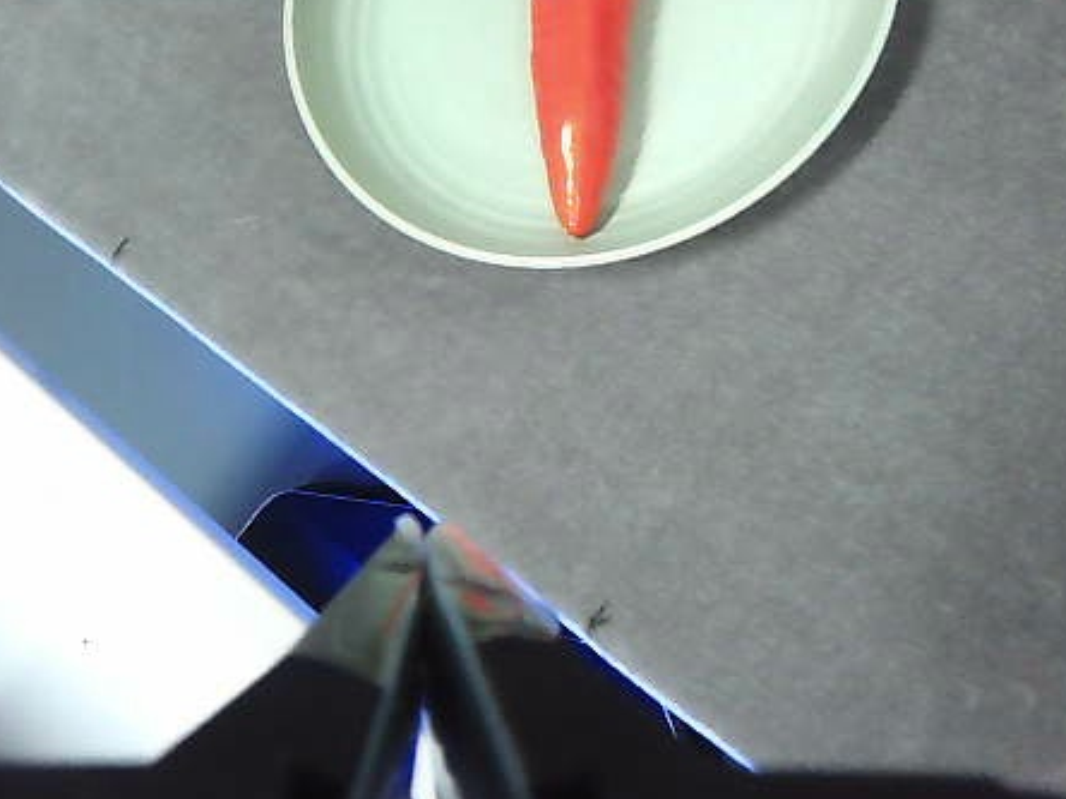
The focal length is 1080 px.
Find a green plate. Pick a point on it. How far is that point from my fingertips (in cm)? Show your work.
Where the fingertips would meet: at (426, 555), depth ≈ 13.4 cm
Green plate: at (721, 41), depth ≈ 35.2 cm
Ahead = object depth - fingertip depth = 35.2 - 13.4 = 21.8 cm
Right of the fingertips ≈ 9.6 cm
Down from the fingertips ≈ -12.5 cm
Total distance = √(ahead² + right² + down²) = √(21.8² + 9.6² + (-12.5)²) = 26.9 cm
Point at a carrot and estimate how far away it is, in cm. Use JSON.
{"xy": [582, 3], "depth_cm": 33.5}
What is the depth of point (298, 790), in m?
0.062
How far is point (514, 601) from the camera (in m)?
0.109
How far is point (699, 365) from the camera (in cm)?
33.5
